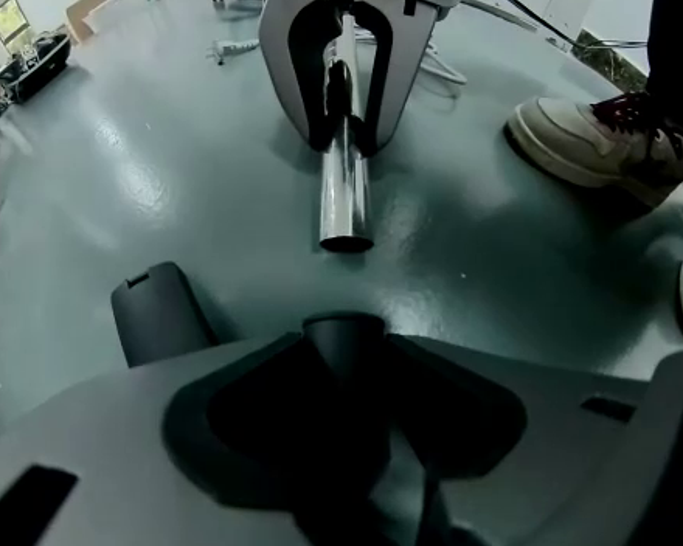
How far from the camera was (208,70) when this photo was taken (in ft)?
0.721

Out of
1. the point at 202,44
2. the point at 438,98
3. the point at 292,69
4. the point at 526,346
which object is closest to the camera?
the point at 292,69

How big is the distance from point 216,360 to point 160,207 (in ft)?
0.487

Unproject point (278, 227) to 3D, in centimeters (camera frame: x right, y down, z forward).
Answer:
(-4.1, -2.9, 14.5)

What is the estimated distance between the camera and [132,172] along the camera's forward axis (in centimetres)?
16.2

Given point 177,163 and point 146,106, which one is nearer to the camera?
point 177,163

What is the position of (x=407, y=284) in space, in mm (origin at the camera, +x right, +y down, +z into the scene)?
(38, 7, 134)

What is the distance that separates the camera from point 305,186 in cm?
15.6

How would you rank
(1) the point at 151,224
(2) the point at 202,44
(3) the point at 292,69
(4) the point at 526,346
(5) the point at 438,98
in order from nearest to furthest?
(3) the point at 292,69 → (4) the point at 526,346 → (1) the point at 151,224 → (5) the point at 438,98 → (2) the point at 202,44

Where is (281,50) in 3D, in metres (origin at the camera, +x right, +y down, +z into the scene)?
(-0.034, -0.119, 0.089)

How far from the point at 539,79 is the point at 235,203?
1.648ft

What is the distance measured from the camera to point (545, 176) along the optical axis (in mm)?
166

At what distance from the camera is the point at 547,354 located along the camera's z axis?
120 mm

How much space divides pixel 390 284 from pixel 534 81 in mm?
434

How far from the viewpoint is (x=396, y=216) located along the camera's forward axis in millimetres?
149

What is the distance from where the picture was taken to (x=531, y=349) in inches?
4.78

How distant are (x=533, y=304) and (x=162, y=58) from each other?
621mm

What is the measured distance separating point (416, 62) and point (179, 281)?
180mm

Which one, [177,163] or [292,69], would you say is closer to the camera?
[292,69]

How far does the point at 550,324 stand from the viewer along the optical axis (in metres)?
0.126

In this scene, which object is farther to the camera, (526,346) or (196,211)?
(196,211)

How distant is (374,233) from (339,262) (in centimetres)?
3.0

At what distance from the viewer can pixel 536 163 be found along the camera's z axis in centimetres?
17.0
